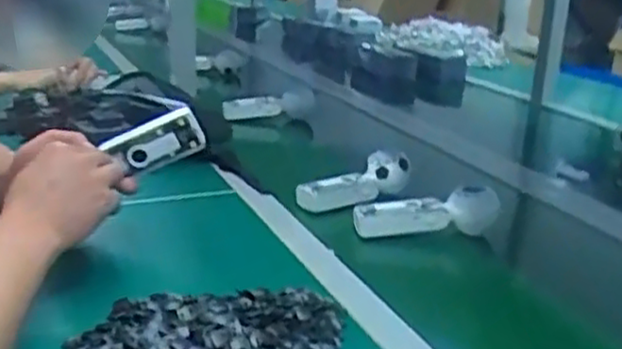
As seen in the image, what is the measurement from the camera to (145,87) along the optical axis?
1.15 m

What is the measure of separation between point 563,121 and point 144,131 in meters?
1.09

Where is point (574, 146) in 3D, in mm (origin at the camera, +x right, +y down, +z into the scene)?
(581, -61, 1611)

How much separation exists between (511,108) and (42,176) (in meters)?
1.67

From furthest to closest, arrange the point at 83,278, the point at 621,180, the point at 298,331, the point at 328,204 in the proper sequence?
the point at 621,180, the point at 328,204, the point at 83,278, the point at 298,331

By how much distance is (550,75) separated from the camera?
154.0cm

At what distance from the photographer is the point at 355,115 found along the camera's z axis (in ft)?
4.28

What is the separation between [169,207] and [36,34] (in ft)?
3.40

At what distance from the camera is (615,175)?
48.65 inches

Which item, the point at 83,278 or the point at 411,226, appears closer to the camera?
the point at 83,278

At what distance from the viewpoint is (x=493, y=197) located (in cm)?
85.0

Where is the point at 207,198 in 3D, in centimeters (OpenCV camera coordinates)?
(-12.8, 3.0, 90.8)

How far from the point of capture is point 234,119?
1290mm

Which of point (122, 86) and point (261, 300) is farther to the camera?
point (122, 86)

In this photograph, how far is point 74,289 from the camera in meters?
0.71

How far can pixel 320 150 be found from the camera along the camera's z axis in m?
1.31

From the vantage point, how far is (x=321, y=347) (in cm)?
60.1

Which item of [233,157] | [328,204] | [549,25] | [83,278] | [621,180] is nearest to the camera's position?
[83,278]

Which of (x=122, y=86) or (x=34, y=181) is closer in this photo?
(x=34, y=181)

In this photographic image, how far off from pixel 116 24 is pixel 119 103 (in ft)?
3.20

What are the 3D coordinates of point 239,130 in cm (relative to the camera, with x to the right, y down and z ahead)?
(-12.8, -7.8, 130.6)

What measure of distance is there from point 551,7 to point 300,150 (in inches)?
23.02

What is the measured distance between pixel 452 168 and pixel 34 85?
0.68m
